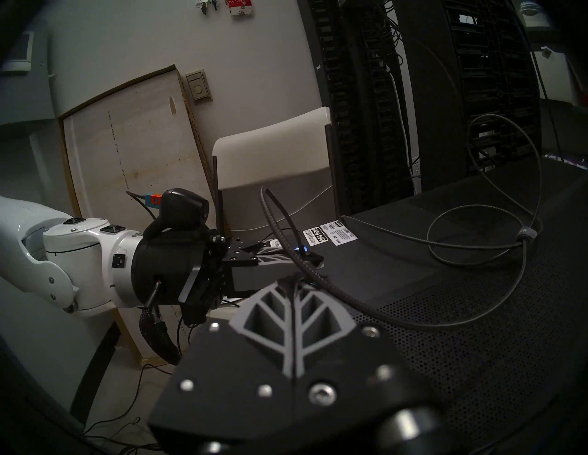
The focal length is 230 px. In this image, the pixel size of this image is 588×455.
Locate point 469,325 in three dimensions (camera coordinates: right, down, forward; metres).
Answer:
(0.124, 0.072, 0.133)

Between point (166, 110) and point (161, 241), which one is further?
point (166, 110)

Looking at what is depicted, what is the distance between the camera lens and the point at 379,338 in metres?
0.070

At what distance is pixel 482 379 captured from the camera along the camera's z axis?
0.097m

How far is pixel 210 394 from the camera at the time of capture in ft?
0.167

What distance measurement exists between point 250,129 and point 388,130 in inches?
25.33

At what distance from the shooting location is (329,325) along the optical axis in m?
0.087

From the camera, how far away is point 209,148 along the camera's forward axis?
1008mm

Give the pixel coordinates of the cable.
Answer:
(350, 299)

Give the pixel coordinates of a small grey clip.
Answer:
(527, 236)

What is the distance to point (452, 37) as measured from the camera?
296 mm

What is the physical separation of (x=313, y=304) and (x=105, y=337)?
1504 millimetres

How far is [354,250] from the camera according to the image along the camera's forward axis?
10.18 inches

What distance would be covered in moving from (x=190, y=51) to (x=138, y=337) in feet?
4.453

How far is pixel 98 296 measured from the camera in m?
0.192

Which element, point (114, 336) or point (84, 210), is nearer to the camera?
point (84, 210)

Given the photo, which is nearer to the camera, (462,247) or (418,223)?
(462,247)

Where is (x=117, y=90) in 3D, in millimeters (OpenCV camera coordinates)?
(-733, -556, 794)

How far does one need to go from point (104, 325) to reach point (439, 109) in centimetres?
168.8
